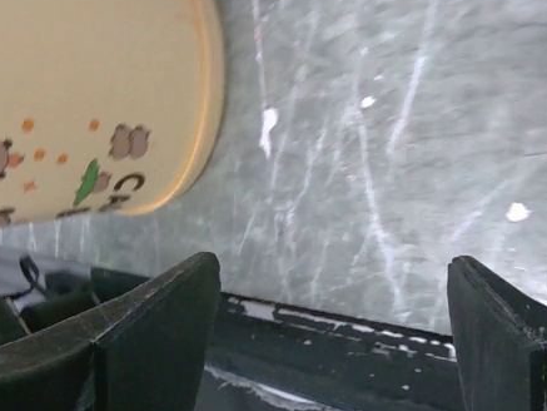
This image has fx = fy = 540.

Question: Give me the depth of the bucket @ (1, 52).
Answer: I'd estimate 300 mm.

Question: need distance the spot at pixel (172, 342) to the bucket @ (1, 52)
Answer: approx 241 mm

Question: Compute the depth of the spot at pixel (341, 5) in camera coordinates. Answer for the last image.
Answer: I'd estimate 315 mm.

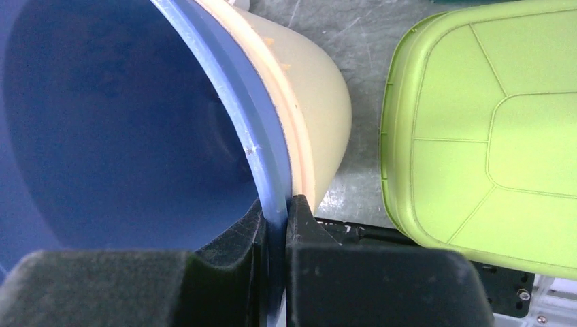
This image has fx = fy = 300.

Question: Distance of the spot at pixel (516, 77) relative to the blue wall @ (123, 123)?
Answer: Estimated: 338 mm.

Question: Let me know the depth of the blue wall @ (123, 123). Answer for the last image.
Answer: Roughly 249 mm.

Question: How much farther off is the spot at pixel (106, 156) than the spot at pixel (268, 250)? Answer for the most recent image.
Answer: About 169 mm further away.

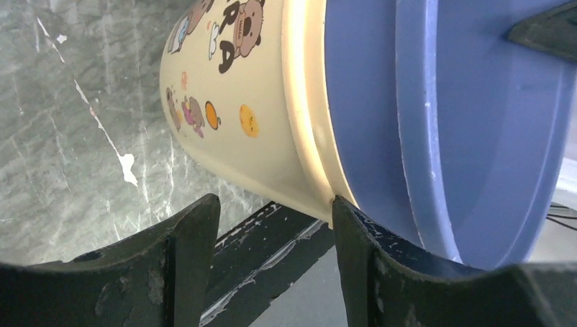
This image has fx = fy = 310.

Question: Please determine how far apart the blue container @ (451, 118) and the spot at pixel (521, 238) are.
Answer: approx 104 mm

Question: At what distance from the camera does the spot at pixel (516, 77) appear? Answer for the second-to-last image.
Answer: Around 250 mm.

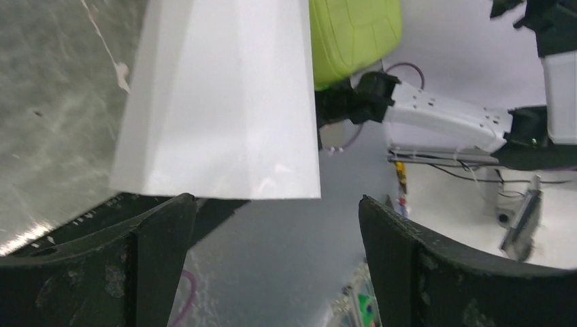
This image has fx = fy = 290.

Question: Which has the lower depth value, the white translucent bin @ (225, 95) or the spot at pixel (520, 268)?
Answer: The spot at pixel (520, 268).

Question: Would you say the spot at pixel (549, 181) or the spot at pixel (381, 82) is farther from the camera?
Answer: It's the spot at pixel (549, 181).

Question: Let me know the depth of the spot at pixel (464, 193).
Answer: I'd estimate 1035 mm.

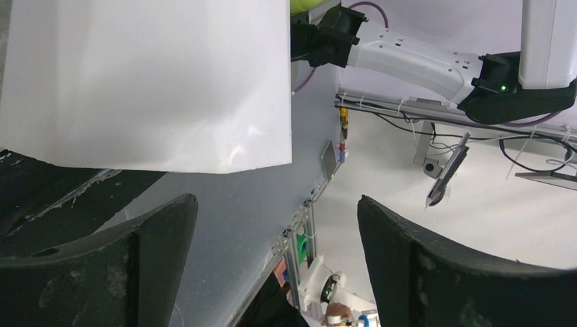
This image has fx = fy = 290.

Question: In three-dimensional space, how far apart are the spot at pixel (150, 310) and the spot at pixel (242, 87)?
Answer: Around 136 mm, point to point.

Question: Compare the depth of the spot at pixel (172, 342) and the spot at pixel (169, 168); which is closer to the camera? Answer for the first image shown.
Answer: The spot at pixel (172, 342) is closest.

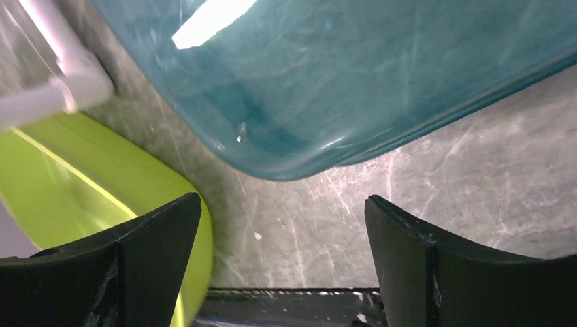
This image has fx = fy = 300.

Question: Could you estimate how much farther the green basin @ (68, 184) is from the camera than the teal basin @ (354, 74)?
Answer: The green basin @ (68, 184) is farther by 293 mm.

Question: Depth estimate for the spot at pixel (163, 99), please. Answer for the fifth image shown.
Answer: Estimated at 166 mm.

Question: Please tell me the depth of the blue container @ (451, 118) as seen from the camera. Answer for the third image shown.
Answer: Depth: 262 mm.

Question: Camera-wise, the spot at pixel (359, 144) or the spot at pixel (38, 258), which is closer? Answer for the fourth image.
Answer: That's the spot at pixel (38, 258).

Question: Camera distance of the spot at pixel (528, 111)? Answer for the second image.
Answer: Around 250 mm.

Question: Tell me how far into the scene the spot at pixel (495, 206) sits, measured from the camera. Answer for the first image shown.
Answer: 266 mm, roughly.

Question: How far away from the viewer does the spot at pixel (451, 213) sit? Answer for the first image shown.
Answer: 285 mm.

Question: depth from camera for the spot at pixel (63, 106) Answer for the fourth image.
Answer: I'd say 302 mm.

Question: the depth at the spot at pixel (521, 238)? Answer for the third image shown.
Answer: The camera is 217 mm from the spot at pixel (521, 238).

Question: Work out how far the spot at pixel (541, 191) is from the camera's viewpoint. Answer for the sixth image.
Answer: Somewhere near 167 mm.

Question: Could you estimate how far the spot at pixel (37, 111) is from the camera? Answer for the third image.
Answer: It's about 274 mm away.

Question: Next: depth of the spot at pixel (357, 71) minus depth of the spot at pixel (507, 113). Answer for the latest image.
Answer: Roughly 27 mm.

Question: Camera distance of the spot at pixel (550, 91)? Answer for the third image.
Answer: It's roughly 242 mm from the lens.

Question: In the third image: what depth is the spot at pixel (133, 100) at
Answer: That's 319 mm.

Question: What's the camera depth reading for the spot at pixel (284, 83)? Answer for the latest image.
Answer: About 213 mm.

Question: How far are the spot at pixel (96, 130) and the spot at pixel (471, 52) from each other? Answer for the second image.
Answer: About 327 mm, straight-line.

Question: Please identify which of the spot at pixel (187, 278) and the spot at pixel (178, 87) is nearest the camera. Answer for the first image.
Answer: The spot at pixel (187, 278).

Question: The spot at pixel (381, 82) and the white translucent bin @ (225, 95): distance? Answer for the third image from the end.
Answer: Somewhere around 361 mm.

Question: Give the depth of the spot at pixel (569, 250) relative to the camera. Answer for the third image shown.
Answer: The spot at pixel (569, 250) sits about 846 mm away.

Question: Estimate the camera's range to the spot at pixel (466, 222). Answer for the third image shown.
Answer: Its depth is about 231 mm.

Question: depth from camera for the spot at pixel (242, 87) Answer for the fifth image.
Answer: 190 mm, roughly.

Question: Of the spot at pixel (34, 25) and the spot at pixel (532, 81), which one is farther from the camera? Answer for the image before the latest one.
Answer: It would be the spot at pixel (532, 81).

